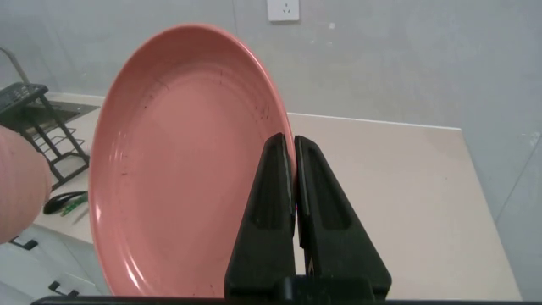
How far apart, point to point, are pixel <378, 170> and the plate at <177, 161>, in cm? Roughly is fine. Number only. 61
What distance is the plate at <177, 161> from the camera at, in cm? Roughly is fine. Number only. 18
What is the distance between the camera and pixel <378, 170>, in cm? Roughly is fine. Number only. 69
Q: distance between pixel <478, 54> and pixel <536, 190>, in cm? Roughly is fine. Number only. 46
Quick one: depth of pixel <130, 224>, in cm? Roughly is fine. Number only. 19
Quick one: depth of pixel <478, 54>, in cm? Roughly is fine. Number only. 64
